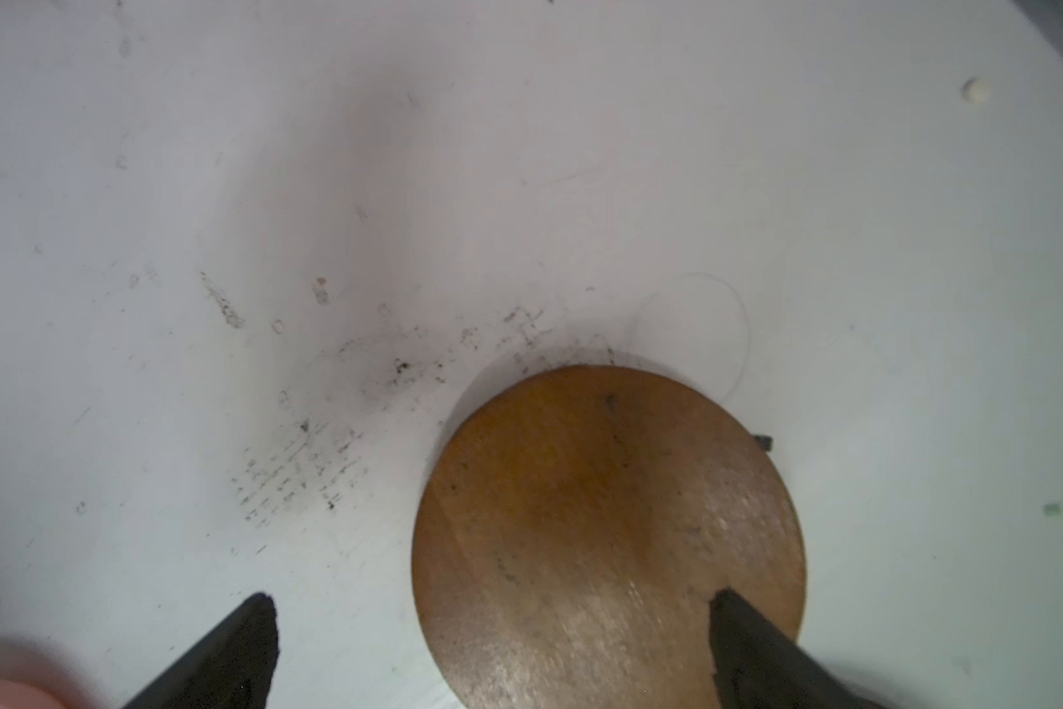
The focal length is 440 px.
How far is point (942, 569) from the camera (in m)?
0.124
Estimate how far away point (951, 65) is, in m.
0.118
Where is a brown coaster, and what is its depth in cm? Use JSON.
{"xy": [600, 506], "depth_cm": 12.3}
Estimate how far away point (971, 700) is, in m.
0.125
